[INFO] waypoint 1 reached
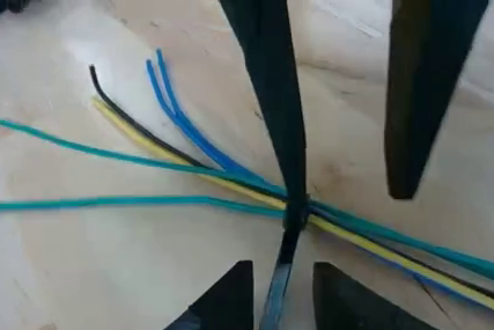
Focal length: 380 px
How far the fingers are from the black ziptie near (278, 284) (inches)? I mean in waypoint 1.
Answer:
0.5 inches
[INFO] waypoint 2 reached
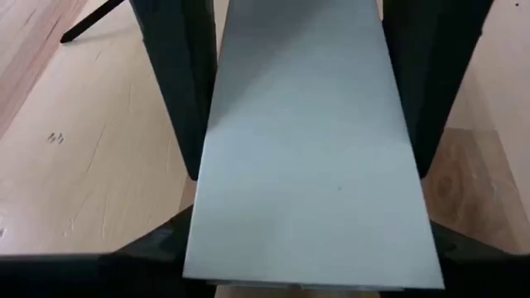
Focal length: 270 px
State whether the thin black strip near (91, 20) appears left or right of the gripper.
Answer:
left
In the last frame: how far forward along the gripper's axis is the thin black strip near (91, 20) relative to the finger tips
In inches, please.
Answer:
2.7 inches
